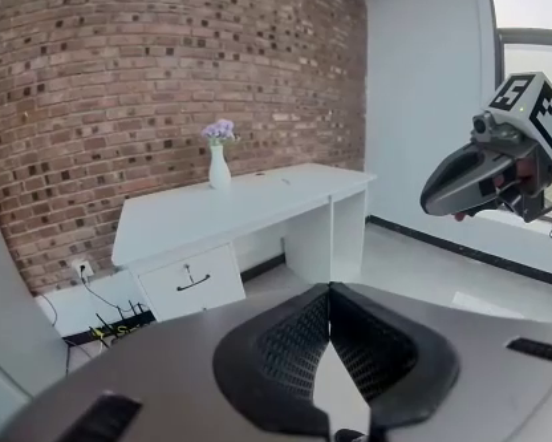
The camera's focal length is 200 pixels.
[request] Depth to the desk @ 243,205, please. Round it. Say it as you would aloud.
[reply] Three feet.
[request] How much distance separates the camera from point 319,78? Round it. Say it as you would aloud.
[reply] Four feet.
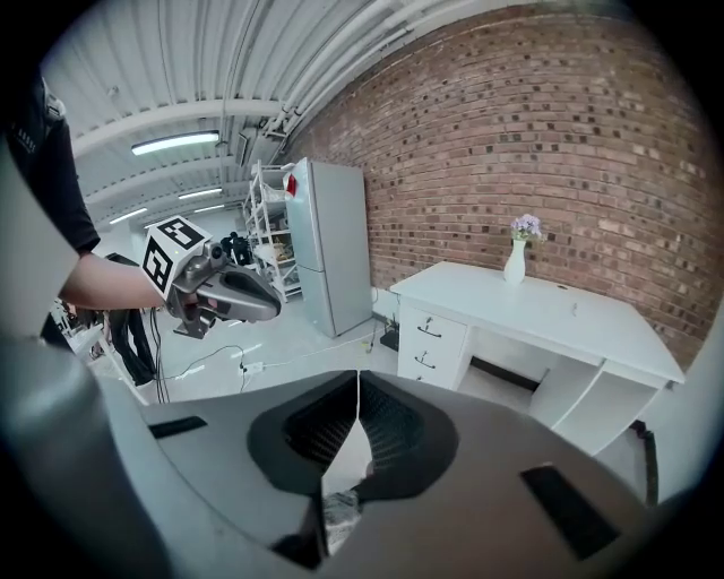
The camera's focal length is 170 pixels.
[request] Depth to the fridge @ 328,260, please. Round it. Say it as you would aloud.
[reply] Five feet.
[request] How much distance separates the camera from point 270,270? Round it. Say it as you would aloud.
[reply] Nine feet.
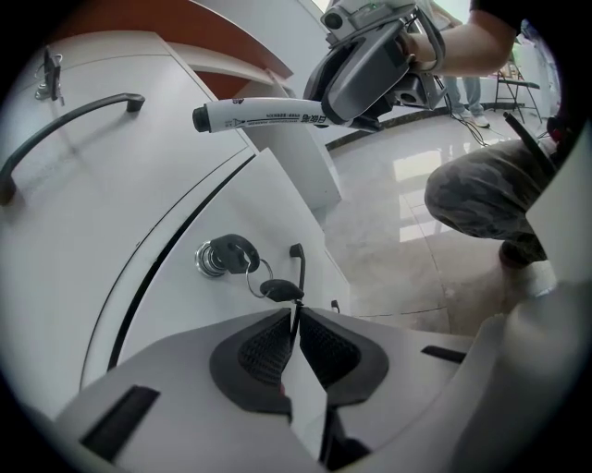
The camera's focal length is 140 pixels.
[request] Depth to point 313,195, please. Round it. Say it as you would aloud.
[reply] Three feet.
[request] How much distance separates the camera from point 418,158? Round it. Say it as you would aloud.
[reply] Two feet.
